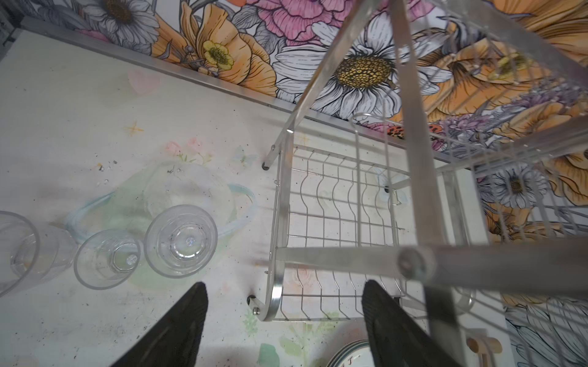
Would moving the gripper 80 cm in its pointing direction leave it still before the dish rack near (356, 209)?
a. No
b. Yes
a
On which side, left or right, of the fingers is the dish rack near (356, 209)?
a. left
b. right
b
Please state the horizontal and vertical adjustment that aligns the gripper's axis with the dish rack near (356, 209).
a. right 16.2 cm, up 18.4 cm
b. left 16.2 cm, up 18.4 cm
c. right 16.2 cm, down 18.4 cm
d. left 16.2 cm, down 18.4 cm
c
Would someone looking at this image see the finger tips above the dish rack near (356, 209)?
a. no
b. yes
a
